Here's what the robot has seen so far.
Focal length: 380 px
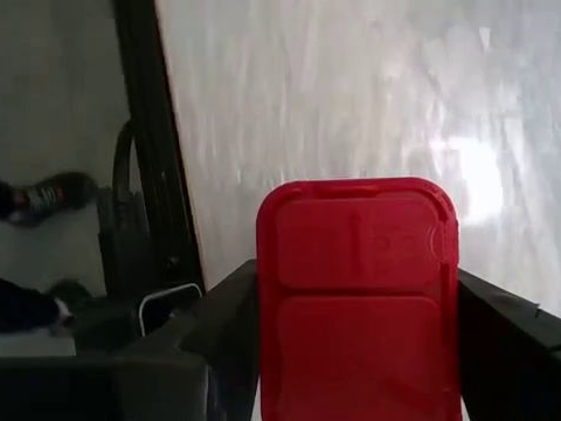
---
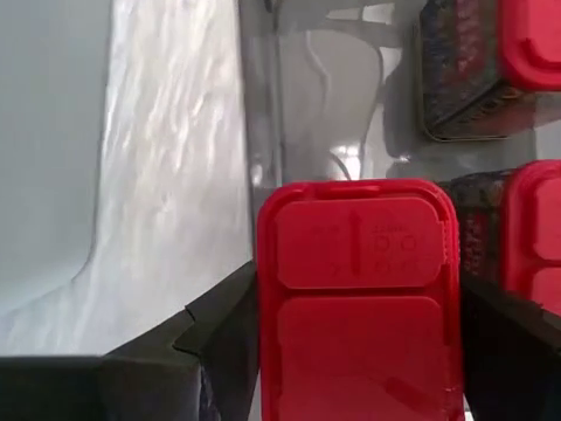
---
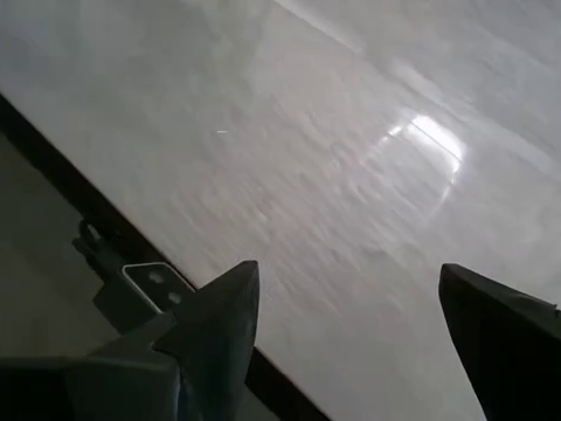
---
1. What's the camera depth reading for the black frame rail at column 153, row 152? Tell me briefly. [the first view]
Roughly 18.4 cm.
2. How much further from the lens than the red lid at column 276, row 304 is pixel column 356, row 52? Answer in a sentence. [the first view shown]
Pixel column 356, row 52 sits 8.3 cm further back.
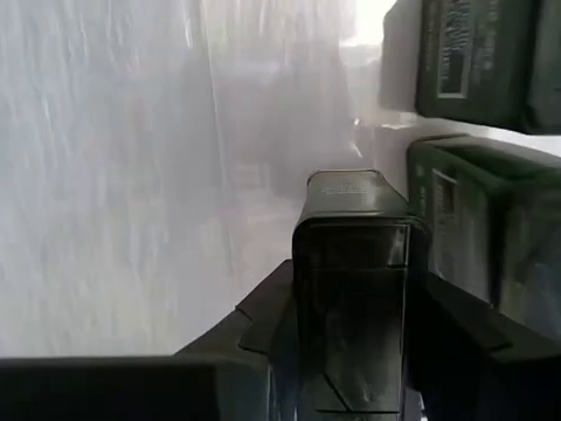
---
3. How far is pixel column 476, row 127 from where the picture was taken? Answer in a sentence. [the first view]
Pixel column 476, row 127 sits about 15.8 cm away.
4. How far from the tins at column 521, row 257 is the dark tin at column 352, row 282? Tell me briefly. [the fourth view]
Roughly 4.7 cm in a straight line.
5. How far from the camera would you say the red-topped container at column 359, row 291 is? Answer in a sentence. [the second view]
I'd estimate 8.2 cm.
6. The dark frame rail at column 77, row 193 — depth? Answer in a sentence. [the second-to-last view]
It's about 29.4 cm away.
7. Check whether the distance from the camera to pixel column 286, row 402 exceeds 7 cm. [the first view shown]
Yep.
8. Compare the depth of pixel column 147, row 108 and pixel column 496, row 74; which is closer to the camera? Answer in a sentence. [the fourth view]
Pixel column 496, row 74 is nearer the lens.
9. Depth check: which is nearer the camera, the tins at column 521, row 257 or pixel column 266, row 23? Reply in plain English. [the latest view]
The tins at column 521, row 257, by the look of it.
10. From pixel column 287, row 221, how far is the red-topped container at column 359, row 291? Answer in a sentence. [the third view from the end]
I get 2.2 cm.
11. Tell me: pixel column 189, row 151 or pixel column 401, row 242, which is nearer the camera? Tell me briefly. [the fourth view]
Should be pixel column 401, row 242.
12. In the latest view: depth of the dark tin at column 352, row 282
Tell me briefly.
About 8.1 cm.
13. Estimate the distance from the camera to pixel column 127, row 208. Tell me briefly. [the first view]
Roughly 16.8 cm from the viewpoint.
